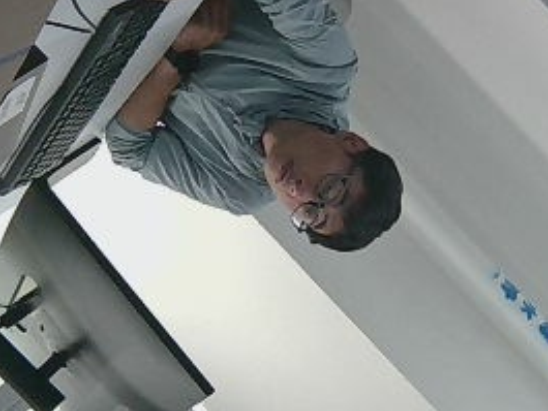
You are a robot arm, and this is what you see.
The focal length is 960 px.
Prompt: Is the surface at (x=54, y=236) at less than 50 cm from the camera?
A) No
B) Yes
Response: A) No

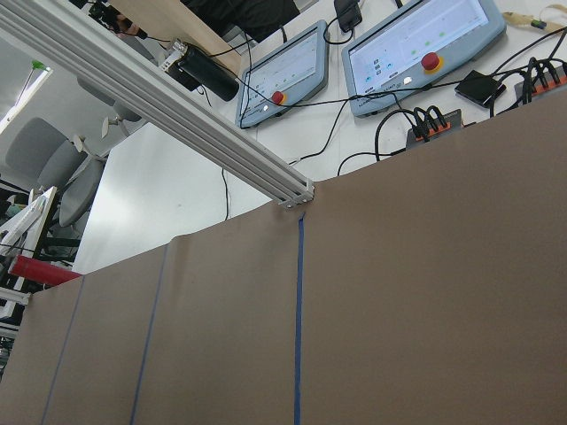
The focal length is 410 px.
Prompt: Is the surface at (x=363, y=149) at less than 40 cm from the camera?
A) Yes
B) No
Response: B) No

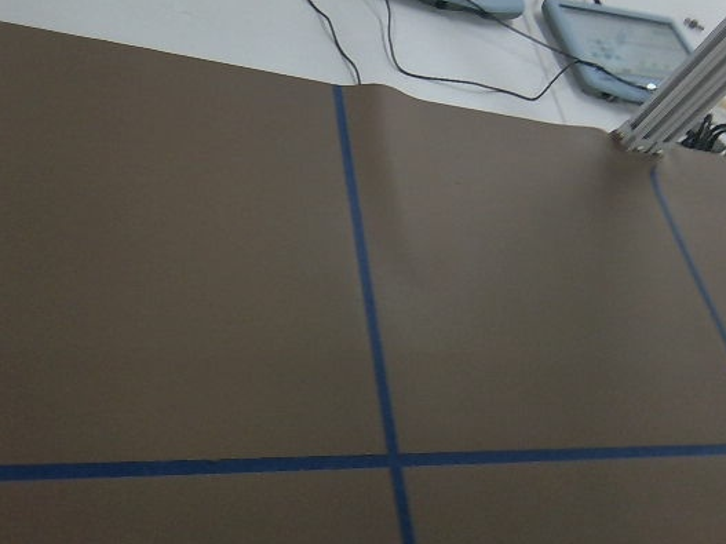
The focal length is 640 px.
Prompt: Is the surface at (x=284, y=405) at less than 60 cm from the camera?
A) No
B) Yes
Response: B) Yes

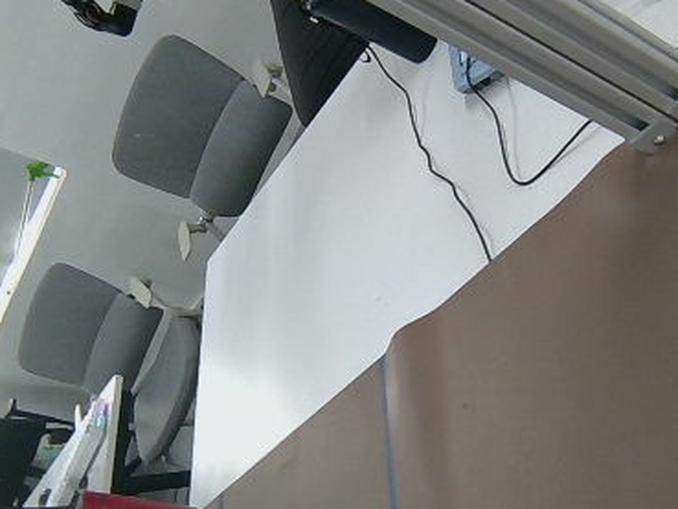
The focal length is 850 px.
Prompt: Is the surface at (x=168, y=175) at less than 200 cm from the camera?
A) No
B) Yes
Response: A) No

